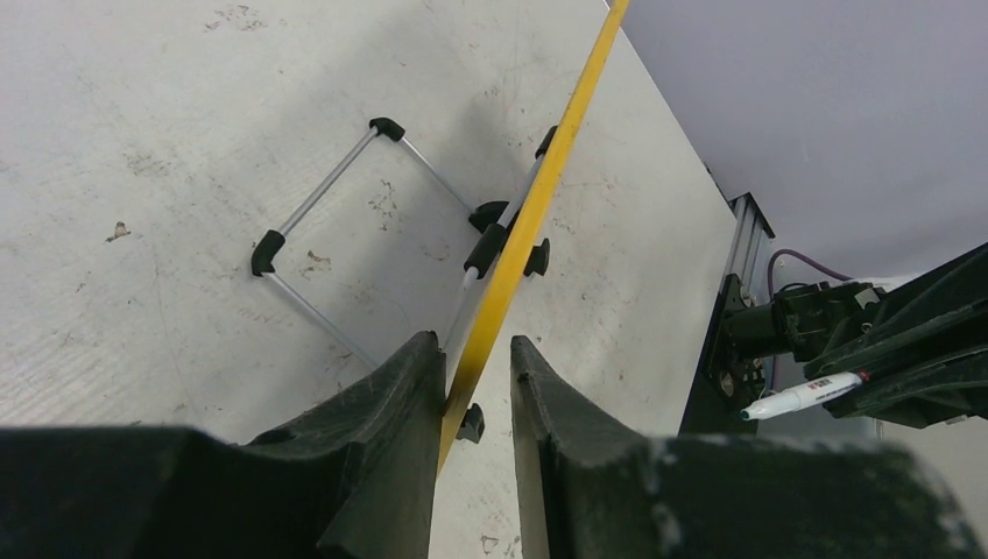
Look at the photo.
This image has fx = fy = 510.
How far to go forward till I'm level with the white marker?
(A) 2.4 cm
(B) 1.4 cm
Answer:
(A)
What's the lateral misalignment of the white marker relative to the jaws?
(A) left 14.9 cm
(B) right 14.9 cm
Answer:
(B)
